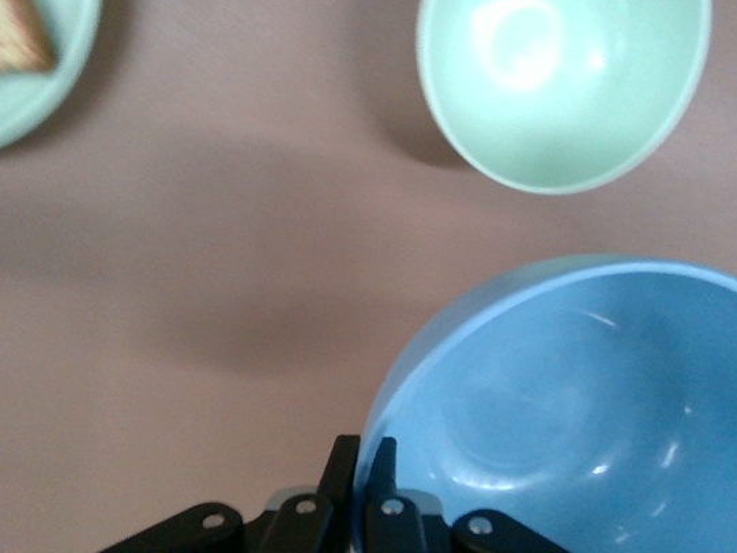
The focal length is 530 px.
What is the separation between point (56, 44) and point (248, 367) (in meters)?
0.198

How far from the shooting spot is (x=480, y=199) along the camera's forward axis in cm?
31.2

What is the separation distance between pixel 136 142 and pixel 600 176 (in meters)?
0.239

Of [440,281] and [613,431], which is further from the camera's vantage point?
[440,281]

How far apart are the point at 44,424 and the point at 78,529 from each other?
8.6 cm

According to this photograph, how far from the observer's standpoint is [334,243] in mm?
313

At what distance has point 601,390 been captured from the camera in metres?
0.180

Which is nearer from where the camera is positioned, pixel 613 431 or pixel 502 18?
pixel 613 431

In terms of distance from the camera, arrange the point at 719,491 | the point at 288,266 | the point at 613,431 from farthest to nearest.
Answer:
the point at 288,266 > the point at 613,431 > the point at 719,491

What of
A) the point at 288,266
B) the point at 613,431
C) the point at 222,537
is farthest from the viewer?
the point at 288,266

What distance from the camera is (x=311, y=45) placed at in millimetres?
276

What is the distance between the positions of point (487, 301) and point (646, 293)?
6.4 centimetres

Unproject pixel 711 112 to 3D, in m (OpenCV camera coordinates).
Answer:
(0.206, -0.099, 0.305)

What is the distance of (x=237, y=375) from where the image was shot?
33.7 cm

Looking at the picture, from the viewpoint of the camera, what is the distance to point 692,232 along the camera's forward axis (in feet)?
1.087

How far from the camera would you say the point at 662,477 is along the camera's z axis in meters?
0.174

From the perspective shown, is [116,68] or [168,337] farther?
[168,337]

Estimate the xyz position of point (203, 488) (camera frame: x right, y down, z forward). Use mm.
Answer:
(-113, 146, 365)

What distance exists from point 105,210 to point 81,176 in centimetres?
2.1

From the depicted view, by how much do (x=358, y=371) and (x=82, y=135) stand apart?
206mm

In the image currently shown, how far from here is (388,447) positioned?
15.0 cm

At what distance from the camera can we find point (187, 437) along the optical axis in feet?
1.148

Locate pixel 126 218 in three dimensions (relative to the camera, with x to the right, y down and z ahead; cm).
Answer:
(-13.3, -3.2, 29.8)
